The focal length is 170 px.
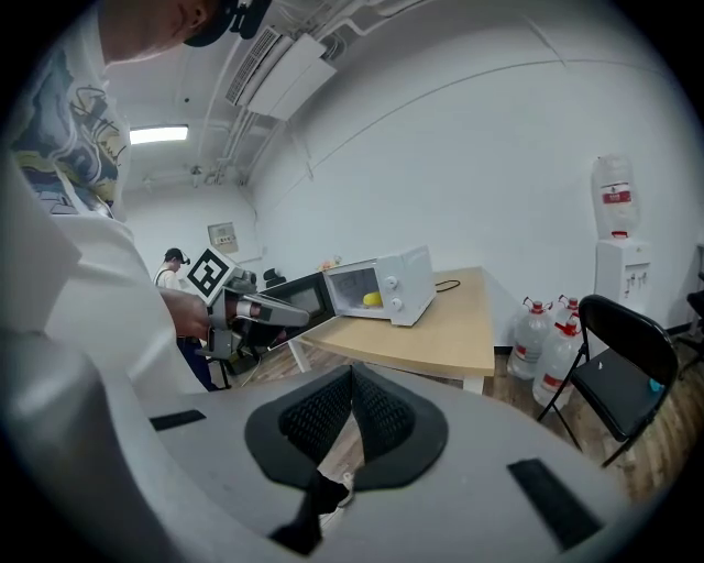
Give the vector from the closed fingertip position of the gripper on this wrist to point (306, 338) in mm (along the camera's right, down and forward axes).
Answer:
(-193, 188, 580)

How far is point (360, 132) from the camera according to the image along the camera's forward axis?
3.971 feet

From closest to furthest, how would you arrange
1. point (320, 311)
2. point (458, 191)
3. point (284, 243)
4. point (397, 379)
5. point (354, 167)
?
point (397, 379) < point (320, 311) < point (458, 191) < point (354, 167) < point (284, 243)

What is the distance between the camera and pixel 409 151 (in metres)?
1.036

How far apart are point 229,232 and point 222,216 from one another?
0.321 meters

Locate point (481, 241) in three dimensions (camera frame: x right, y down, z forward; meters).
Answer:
(0.860, -0.276, 0.934)

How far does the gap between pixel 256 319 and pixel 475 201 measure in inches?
51.17

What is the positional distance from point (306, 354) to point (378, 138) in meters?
2.393

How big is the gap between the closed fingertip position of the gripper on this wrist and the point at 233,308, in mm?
190

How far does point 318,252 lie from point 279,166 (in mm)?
1428

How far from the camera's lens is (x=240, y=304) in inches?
8.27

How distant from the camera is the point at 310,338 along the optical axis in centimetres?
66.3

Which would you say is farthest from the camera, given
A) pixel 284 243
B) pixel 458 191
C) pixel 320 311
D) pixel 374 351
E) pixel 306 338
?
pixel 284 243

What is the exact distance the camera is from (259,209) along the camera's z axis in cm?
258.1

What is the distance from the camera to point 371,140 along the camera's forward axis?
1.179m

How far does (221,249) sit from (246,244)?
1.495ft

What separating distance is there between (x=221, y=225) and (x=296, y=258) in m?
1.557

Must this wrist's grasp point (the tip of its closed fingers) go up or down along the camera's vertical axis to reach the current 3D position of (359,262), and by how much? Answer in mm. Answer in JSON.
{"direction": "up", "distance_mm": 130}

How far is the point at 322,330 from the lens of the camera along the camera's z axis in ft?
2.334

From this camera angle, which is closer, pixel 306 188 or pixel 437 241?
pixel 437 241

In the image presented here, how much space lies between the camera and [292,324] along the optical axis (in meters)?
0.229

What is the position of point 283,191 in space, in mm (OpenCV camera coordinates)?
(-971, -1272, 2063)

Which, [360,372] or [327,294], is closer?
[360,372]

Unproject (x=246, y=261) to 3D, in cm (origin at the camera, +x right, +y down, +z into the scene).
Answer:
(-186.9, -37.9, 264.4)

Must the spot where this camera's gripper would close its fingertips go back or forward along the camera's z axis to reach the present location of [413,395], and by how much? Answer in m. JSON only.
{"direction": "back", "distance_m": 0.038}

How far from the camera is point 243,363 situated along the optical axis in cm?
188.8
